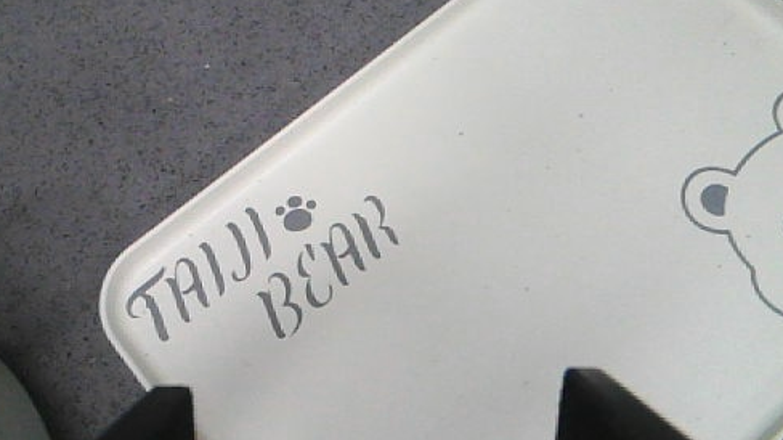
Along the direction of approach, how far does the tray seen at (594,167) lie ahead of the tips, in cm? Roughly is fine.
29 cm
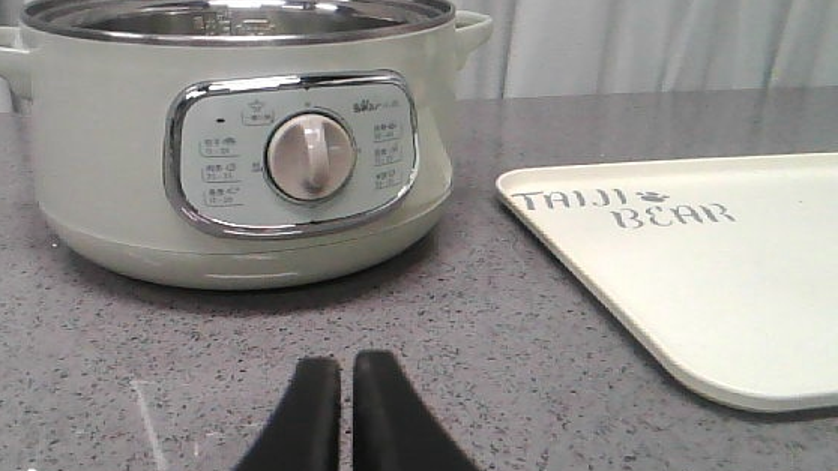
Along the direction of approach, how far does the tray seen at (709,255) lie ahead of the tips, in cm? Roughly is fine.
28 cm
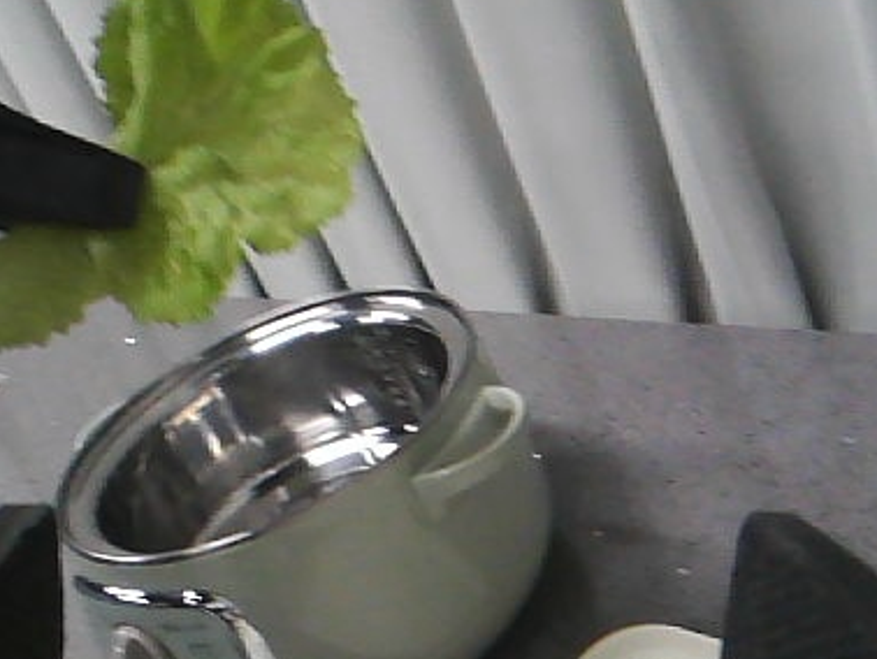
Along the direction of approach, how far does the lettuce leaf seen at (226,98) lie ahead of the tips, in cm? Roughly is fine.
30 cm
